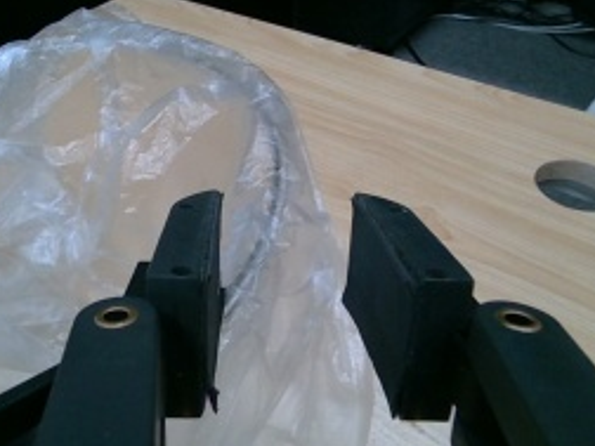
<question>distance from camera to the spot at pixel (386,17)? Answer in cm. Return JSON.</question>
<answer>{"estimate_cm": 156.8}</answer>
<question>Camera-to-spot at pixel (463,350) range? Answer in cm. Return JSON.</question>
<answer>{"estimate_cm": 7.9}</answer>
<question>Looking at this photo, what's the depth of the spot at pixel (180,355)? Answer in cm. Return JSON.</question>
<answer>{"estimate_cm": 7.1}</answer>
